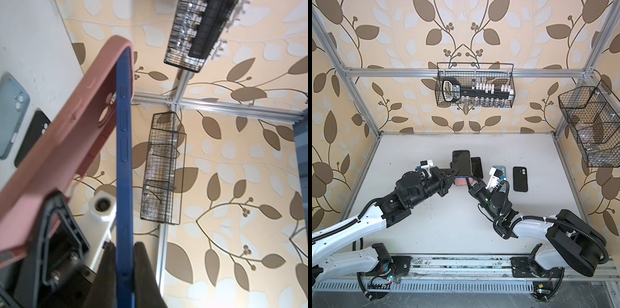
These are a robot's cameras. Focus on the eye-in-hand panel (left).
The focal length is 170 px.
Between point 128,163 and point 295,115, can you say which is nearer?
point 128,163

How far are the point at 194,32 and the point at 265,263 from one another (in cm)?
75.7

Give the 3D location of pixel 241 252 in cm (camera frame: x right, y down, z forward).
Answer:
(31.5, 34.2, 70.2)

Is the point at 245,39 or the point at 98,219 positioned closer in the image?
the point at 98,219

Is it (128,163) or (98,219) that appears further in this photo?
(98,219)

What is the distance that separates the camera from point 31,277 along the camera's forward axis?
11.2 cm

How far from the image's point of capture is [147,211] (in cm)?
55.5

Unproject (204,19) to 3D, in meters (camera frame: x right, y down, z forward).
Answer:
(0.089, -0.230, 0.335)

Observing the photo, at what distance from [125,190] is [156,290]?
3.6 centimetres

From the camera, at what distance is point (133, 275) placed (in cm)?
7.3

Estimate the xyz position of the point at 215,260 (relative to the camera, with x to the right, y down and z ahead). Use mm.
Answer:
(219, 367, 682)

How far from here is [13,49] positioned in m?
0.311

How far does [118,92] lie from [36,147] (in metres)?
0.052

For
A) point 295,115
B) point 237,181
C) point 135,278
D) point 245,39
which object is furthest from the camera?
point 295,115

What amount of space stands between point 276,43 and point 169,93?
37.3 cm

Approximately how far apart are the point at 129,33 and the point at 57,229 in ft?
1.902

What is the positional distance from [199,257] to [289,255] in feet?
1.068

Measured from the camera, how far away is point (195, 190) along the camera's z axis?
0.745m

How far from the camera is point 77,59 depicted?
0.645 m

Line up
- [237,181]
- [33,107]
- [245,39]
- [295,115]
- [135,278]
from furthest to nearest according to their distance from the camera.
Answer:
[295,115] > [237,181] > [245,39] > [33,107] > [135,278]

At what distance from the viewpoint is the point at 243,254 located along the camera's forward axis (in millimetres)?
701

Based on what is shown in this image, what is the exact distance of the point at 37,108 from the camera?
40.7 cm

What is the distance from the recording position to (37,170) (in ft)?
0.281
